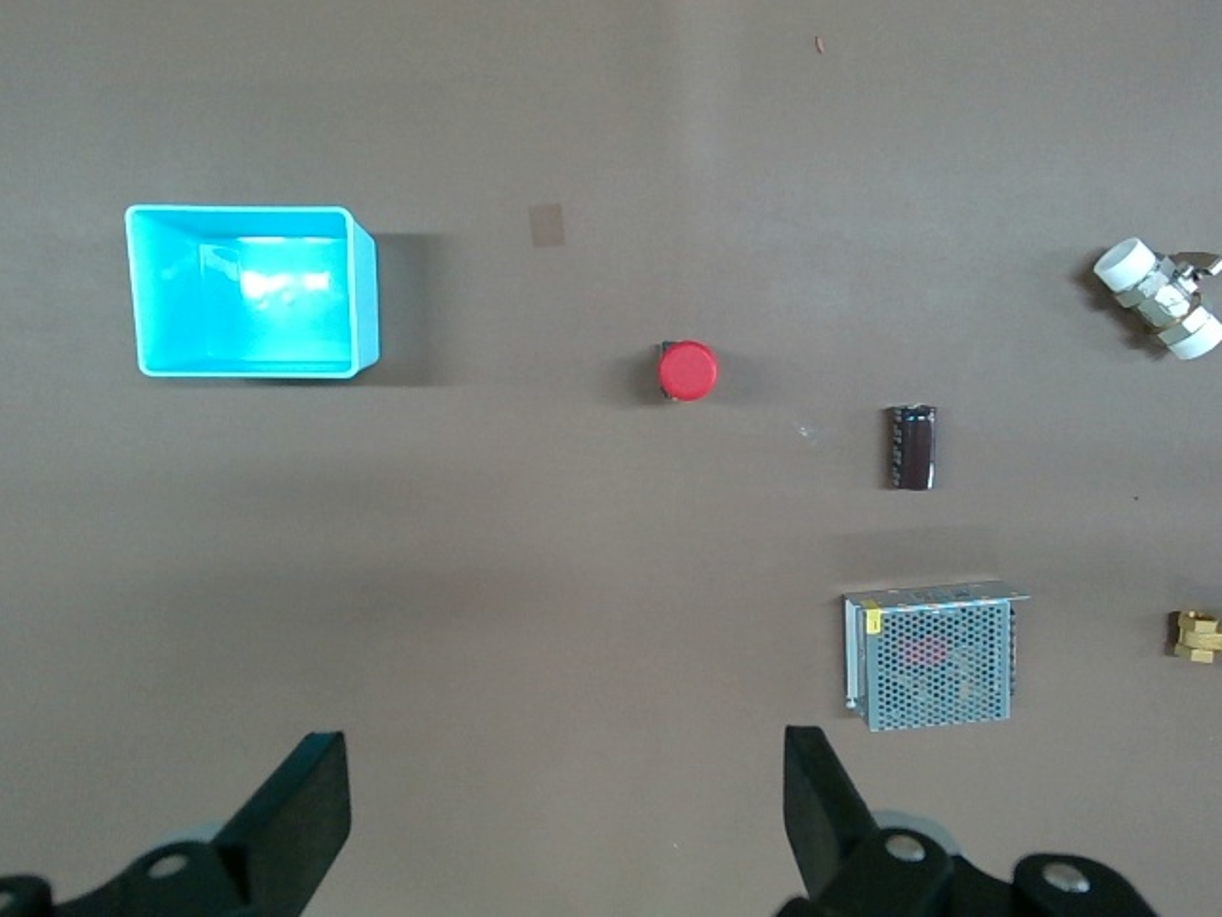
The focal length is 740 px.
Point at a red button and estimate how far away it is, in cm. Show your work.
Pixel: (690, 362)
Edge pixels: (688, 341), (688, 400)
Size in pixels = 400 - 341 = 59 px
True size ≈ 3.8 cm
Distance = focal length * true size / size in pixels = 740 * 3.8 / 59 = 47.7 cm
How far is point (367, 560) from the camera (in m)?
0.58
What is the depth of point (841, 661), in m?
0.59
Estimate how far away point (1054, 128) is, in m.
0.53
